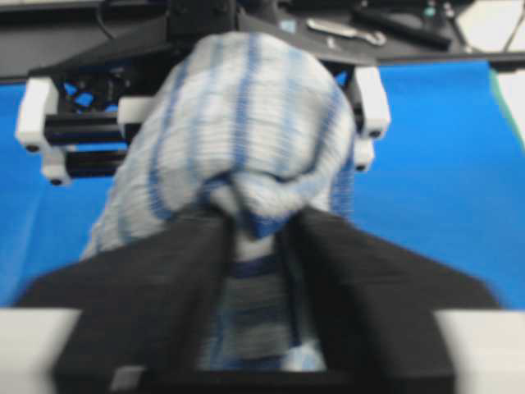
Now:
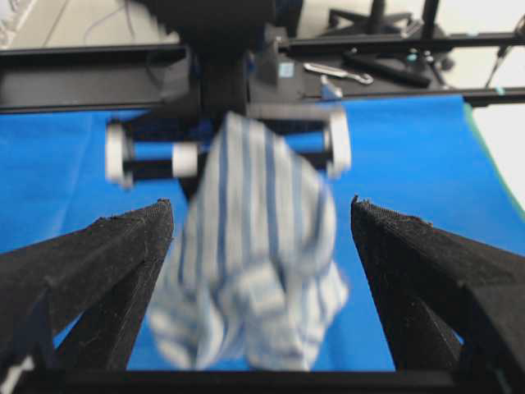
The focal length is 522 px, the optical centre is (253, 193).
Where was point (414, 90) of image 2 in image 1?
[432, 54]
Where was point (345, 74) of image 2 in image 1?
[354, 33]
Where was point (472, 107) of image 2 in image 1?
[498, 74]
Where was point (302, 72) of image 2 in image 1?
[305, 31]
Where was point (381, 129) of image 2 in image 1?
[394, 102]
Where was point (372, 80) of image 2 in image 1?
[384, 41]
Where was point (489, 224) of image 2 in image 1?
[517, 221]
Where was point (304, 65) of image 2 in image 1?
[308, 22]
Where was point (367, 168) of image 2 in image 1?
[379, 151]
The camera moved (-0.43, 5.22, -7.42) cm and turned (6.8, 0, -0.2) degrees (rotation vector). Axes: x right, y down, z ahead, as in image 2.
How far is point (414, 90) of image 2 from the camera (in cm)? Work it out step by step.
Same point in image 1: (432, 54)
Lens distortion: small
Without the rotation = (432, 54) rotated by (-6.8, 0, 0.2) degrees = (428, 119)
Parallax in y = 119 - 90 = 29 px
Pixels from centre = 119 - 193 = -74 px
Depth = (focal length · move down - pixels from centre · move ahead) / parallax = (522 · 5.22 - (-74) · (-7.42)) / 29 = (2724.84 - 549.08) / 29 = 2175.76 / 29 = 75.0 cm
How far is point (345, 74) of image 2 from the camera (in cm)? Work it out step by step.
Same point in image 1: (354, 33)
Lens distortion: small
Without the rotation = (354, 33) rotated by (-6.8, 0, 0.2) degrees = (352, 99)
Parallax in y = 99 - 74 = 25 px
Pixels from centre = 99 - 193 = -94 px
Depth = (focal length · move down - pixels from centre · move ahead) / parallax = (522 · 5.22 - (-94) · (-7.42)) / 25 = (2724.84 - 697.48) / 25 = 2027.36 / 25 = 81.1 cm
